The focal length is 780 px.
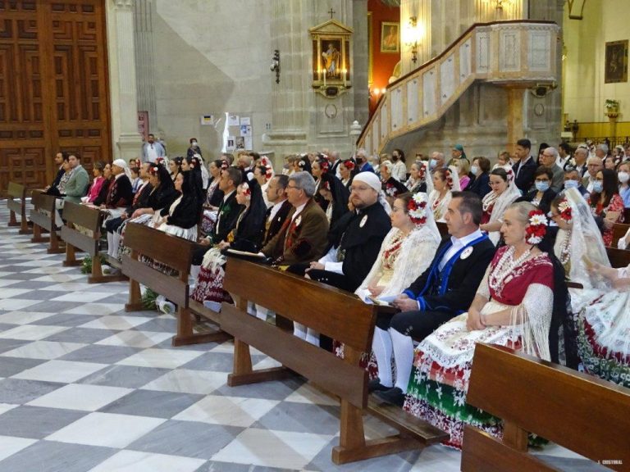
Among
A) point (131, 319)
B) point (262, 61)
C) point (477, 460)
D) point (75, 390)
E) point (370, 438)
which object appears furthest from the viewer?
point (262, 61)

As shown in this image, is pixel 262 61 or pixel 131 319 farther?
pixel 262 61

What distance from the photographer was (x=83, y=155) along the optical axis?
59.8 feet

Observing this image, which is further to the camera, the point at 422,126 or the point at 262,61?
the point at 262,61

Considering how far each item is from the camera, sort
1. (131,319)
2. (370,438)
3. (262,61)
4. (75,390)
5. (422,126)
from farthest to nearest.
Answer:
1. (262,61)
2. (422,126)
3. (131,319)
4. (75,390)
5. (370,438)

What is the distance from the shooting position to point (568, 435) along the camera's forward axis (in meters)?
2.71

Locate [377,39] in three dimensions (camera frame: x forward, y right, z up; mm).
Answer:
(24750, 1993, 6241)

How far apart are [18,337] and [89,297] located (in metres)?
1.57

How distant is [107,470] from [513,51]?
12.2 m

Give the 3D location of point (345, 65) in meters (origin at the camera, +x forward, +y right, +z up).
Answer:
(19.34, 0.76, 4.25)

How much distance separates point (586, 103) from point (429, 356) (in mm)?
27637

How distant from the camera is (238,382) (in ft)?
17.7

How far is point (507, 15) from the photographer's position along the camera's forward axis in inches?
624

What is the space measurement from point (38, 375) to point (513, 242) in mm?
3558

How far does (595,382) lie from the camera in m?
2.63

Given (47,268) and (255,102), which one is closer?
(47,268)

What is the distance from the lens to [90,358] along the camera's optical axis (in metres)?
6.12

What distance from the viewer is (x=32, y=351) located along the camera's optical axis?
6367 millimetres

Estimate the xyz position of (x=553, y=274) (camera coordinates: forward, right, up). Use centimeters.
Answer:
(418, 128, -20)

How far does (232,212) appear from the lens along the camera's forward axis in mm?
7613

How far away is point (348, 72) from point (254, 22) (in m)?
4.79

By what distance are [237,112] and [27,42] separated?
6949mm

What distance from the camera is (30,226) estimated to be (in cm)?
1423
